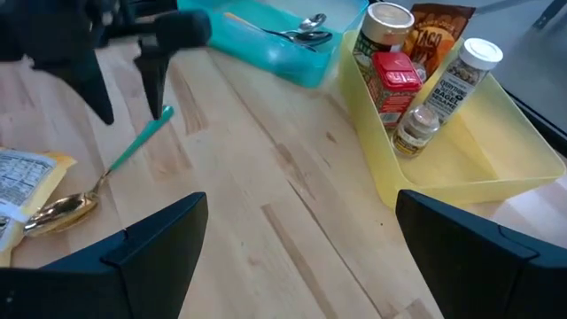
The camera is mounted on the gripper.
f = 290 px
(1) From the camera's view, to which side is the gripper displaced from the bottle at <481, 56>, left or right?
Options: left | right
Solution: left
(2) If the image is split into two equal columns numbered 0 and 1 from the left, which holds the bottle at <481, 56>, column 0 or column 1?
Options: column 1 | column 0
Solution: column 1
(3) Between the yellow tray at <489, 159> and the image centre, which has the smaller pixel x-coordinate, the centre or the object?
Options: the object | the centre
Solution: the centre
